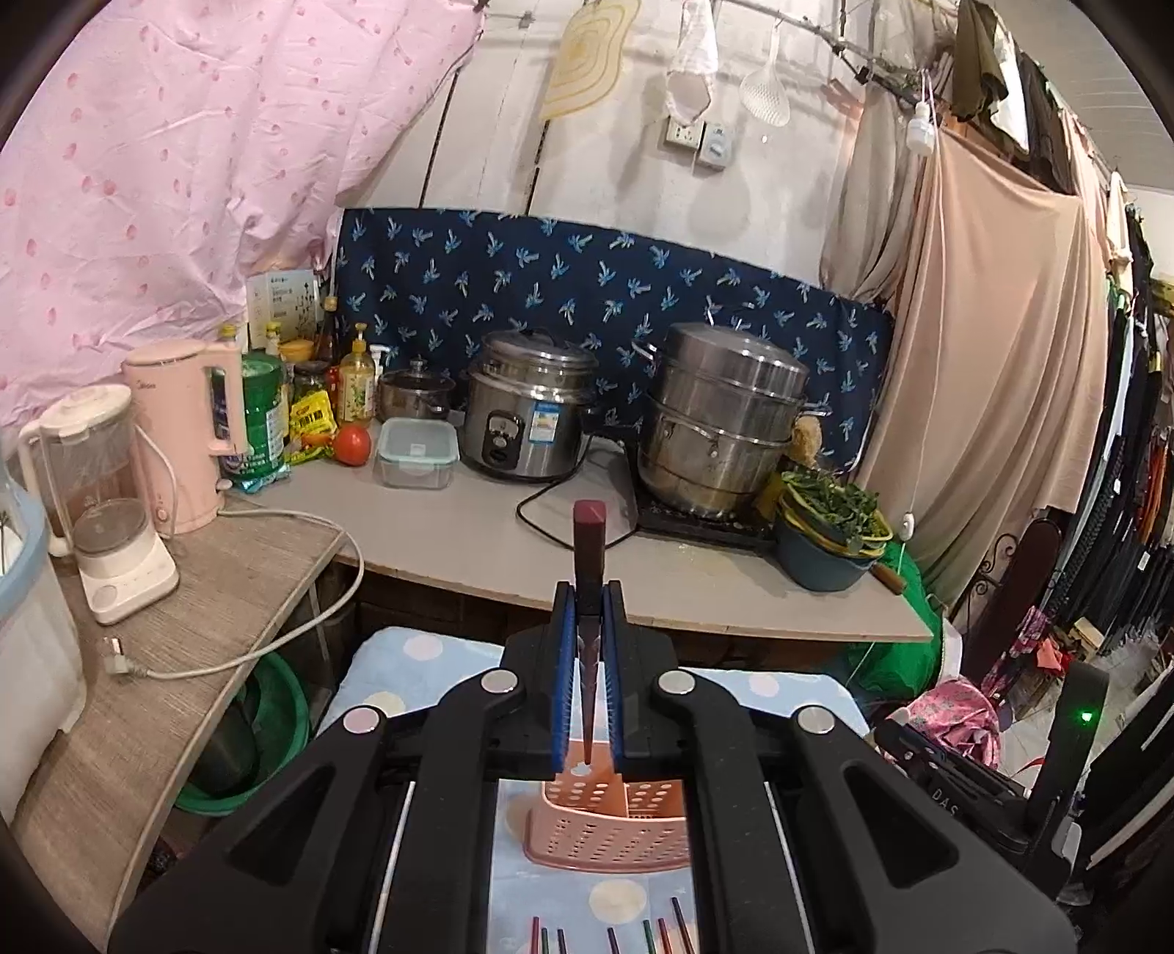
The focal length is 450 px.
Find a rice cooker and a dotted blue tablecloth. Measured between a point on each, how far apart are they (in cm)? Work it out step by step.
Rice cooker: at (525, 412), depth ~ 78.5 cm
Dotted blue tablecloth: at (412, 661), depth ~ 47.5 cm
Difference across the image ~ 34.7 cm
Depth difference = 78.5 - 47.5 = 31.0 cm
Total distance = sqrt(difference across the image**2 + depth difference**2) = sqrt(34.7**2 + 31.0**2) = 46.5 cm
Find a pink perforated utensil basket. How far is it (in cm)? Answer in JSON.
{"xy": [610, 823], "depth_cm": 23.4}
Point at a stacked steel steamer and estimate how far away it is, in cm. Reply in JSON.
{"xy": [716, 419], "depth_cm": 71.9}
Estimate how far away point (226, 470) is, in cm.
57.1
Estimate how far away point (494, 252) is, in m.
0.929
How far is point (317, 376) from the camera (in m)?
0.777
